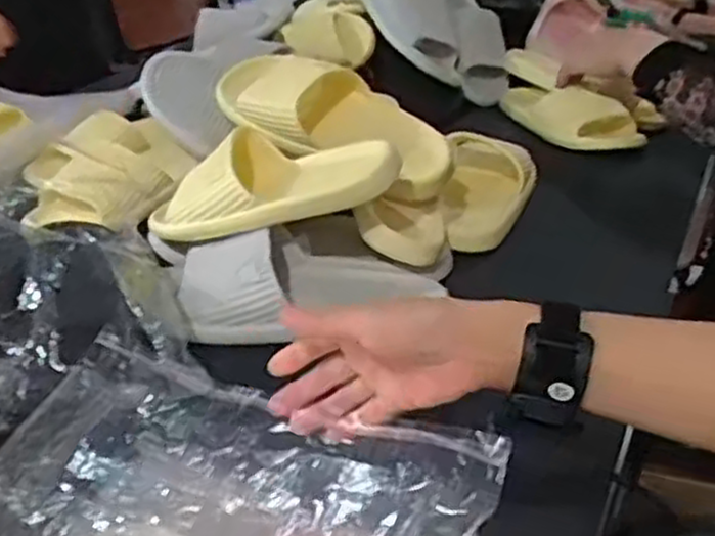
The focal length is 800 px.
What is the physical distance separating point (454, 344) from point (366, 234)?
29.8cm

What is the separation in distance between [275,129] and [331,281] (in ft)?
0.550

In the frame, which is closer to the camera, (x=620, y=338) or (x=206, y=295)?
(x=620, y=338)

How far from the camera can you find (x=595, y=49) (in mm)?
1069

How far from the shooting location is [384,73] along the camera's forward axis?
3.744 feet

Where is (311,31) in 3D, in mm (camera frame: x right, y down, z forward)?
(-69, -357, 1205)

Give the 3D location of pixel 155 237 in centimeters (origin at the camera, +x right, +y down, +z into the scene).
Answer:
(-19.4, -2.9, 76.6)

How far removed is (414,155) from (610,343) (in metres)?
0.367

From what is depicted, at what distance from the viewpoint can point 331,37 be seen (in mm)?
1141

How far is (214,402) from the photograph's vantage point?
51.5 cm

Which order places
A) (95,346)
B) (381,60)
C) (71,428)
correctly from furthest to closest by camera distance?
(381,60)
(95,346)
(71,428)

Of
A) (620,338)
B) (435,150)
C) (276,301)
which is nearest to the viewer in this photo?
(620,338)

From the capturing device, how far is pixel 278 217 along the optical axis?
69.3cm

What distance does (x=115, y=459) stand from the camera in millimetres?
478

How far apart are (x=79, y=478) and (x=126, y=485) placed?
0.028 metres

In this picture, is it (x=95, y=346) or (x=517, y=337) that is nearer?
(x=517, y=337)

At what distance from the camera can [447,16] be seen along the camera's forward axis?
3.982 ft

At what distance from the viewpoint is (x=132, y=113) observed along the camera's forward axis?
1.006 m

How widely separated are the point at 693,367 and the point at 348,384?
19.9cm

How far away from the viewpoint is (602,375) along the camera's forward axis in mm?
428

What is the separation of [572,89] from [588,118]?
4.4 cm

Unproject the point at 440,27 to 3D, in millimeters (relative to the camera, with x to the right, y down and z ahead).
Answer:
(122, -356, 1189)
